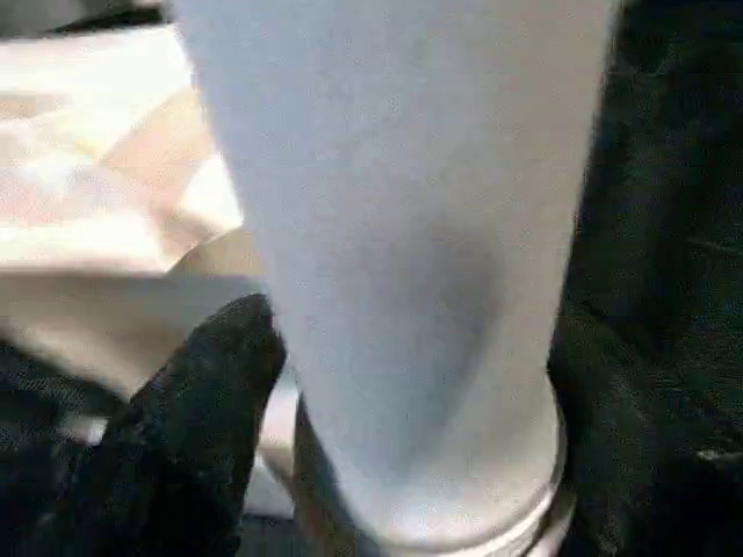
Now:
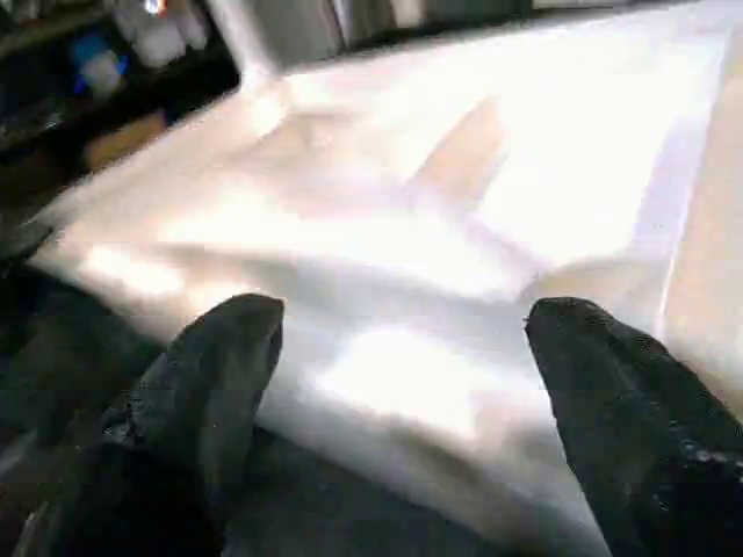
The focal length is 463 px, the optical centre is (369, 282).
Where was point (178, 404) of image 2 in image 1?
on the gripper
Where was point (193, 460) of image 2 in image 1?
on the gripper
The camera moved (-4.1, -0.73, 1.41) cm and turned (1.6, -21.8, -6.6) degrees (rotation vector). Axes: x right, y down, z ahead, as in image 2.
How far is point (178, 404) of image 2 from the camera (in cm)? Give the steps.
Same point in image 1: it moves with the camera, so can't triangulate
Depth by eye: about 7.1 cm
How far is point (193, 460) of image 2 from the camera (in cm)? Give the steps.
Same point in image 1: it moves with the camera, so can't triangulate
Depth by eye: about 6.7 cm
